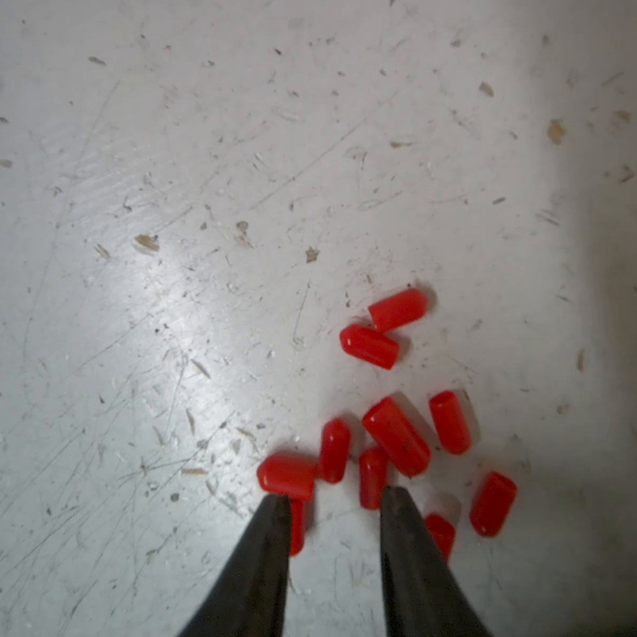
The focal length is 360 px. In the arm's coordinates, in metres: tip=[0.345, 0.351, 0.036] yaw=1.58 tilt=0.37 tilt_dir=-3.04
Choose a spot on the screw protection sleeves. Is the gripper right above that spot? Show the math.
Screw protection sleeves: at (397, 435)
Where the gripper would land: (329, 470)
Gap right in the picture ≈ 0.021 m
Gap up in the picture ≈ 0.015 m
Picture right, in the arm's axes = (cos(yaw), sin(yaw)) = (cos(1.58), sin(1.58)) = (-0.009, 1.000)
Picture up, in the arm's axes = (-sin(yaw), cos(yaw)) = (-1.000, -0.009)
Move = gap right × picture right + gap up × picture up = 0.021 × (-0.009, 1.000) + 0.015 × (-1.000, -0.009) = (-0.015, 0.021) m
Target = tip + move = (0.345, 0.351) + (-0.015, 0.021) = (0.330, 0.372) m
Distance to move = √((-0.015)² + 0.021²) = 0.026 m
Lined up (within 0.02 m)? 0.026 ≥ 0.02, so no
